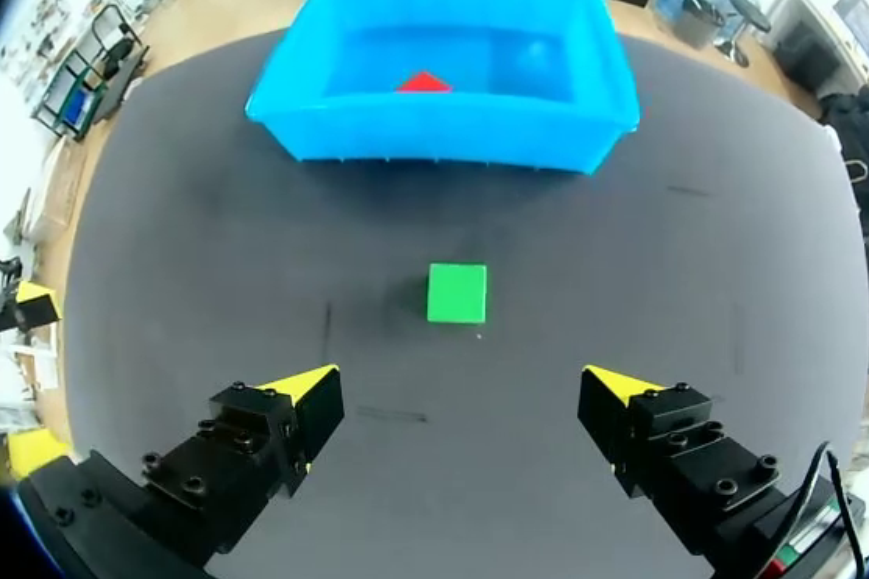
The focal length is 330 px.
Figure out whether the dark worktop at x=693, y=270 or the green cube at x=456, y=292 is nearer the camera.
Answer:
The nearer one is the green cube.
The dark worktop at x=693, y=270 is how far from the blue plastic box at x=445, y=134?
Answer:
It's about 195 mm.
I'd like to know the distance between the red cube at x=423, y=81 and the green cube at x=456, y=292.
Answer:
Just about 139 mm.
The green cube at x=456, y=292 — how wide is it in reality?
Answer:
Around 31 mm, I'd say.
